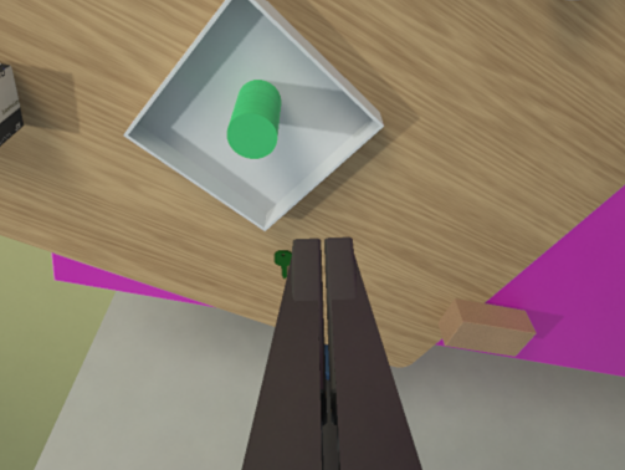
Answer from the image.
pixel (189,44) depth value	30 centimeters.
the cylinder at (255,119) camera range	27 centimeters.
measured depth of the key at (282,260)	43 centimeters.
